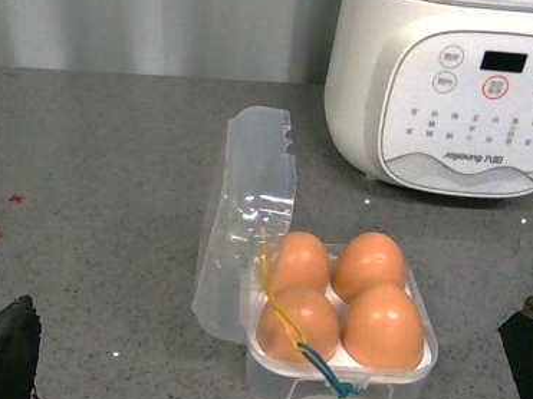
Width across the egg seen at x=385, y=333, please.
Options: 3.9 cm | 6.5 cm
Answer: 3.9 cm
